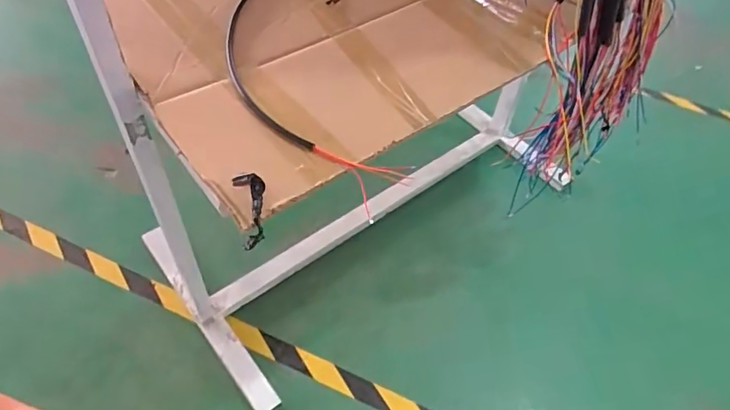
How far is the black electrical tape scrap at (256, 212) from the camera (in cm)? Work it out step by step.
Edge pixels: (242, 174), (256, 245)
Real size ≈ 7.2 cm
Size in the image = sqrt((256 - 242)^2 + (245 - 174)^2) = 72 px
Focal length ≈ 510 px
Distance from the camera = focal length * real size / size in the image = 510 * 7.2 / 72 = 51.0 cm
